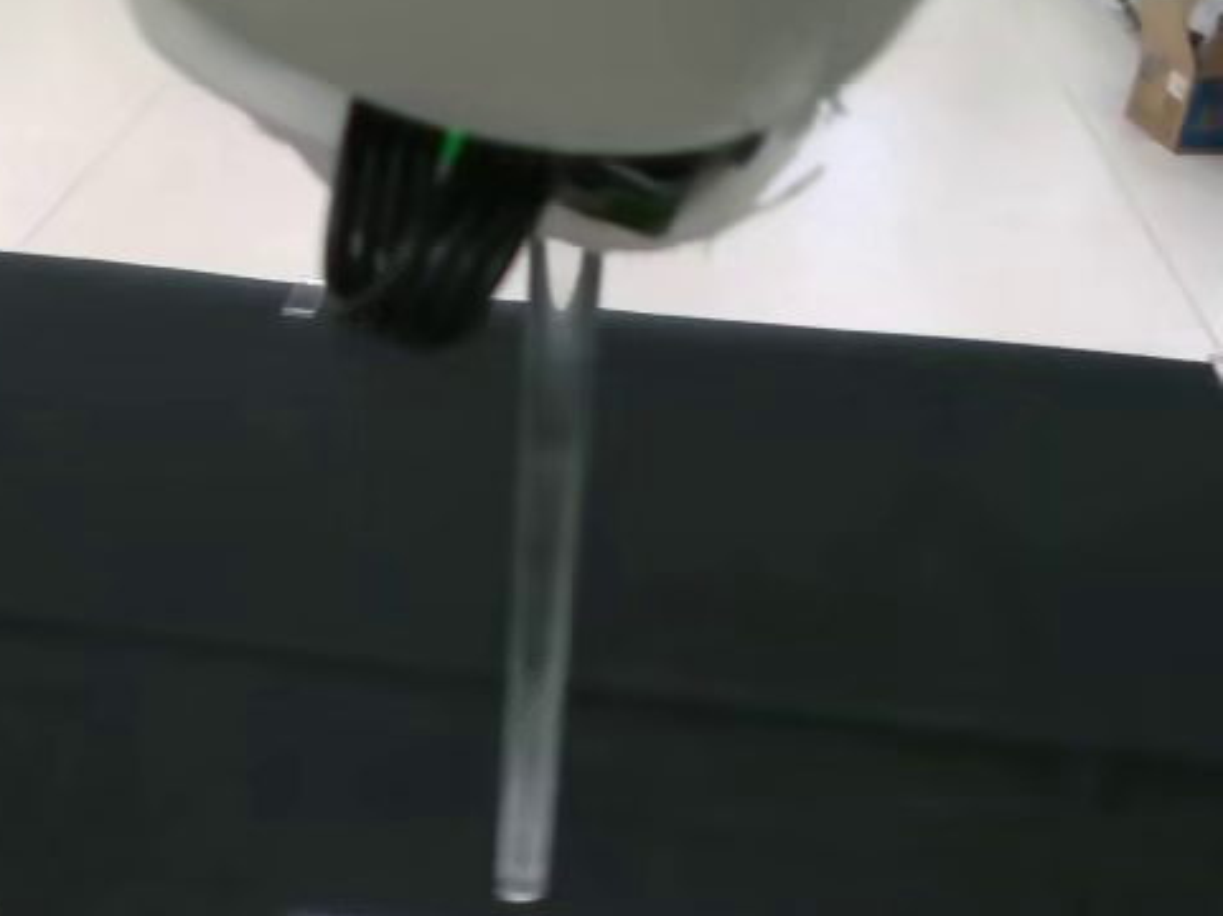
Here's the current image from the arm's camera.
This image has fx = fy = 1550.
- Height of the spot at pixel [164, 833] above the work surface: 0.0 cm
